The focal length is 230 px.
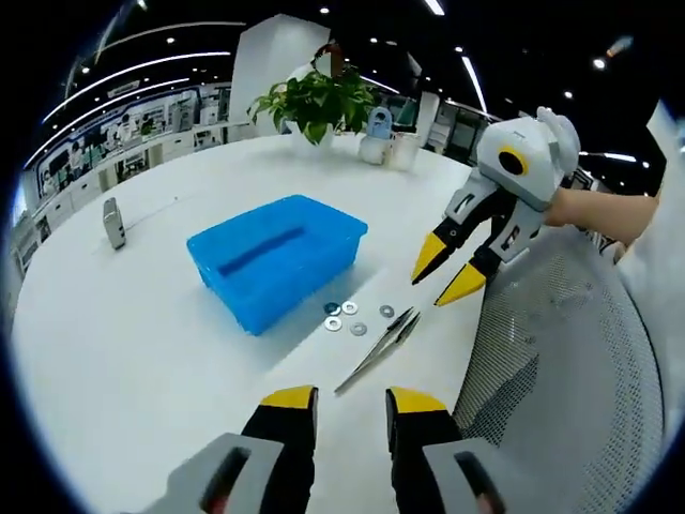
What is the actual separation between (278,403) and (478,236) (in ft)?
1.511

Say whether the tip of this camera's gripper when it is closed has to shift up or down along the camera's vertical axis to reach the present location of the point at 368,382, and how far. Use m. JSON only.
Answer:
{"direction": "down", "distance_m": 0.026}

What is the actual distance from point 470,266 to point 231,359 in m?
0.211

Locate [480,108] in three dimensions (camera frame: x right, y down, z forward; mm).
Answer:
(2715, -3681, 3331)

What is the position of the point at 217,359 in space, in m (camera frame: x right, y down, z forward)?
(-0.115, 0.068, 0.154)

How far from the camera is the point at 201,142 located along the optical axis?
2143mm

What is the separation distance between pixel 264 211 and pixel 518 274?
337 millimetres

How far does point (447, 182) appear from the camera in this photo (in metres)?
0.697

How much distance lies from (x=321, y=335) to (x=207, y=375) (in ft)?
0.354

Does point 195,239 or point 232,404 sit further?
point 195,239

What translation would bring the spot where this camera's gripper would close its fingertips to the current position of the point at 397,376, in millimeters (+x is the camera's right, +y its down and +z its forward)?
(32, 25, 59)

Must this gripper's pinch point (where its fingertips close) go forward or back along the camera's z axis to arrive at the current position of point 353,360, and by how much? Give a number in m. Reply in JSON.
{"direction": "forward", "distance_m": 0.065}

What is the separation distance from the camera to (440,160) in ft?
3.539

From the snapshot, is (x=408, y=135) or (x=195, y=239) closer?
(x=195, y=239)

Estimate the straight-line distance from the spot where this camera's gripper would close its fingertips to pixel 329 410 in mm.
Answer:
54

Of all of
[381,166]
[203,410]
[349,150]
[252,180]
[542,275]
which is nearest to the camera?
[203,410]

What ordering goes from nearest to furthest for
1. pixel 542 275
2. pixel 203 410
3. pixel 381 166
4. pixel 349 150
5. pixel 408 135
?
pixel 203 410 → pixel 542 275 → pixel 408 135 → pixel 381 166 → pixel 349 150

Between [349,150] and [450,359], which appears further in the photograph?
[349,150]

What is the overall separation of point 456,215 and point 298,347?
0.179 metres

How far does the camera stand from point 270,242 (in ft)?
0.890

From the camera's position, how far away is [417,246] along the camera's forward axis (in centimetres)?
33.1

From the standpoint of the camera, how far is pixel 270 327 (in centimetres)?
19.0

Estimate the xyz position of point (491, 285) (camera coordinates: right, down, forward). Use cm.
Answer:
(19.7, 1.2, 28.4)

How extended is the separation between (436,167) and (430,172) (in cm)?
17.3

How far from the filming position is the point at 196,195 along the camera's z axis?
0.368 m

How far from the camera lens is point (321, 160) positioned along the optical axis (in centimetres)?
62.5

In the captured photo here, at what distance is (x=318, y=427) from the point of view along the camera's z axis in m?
0.133
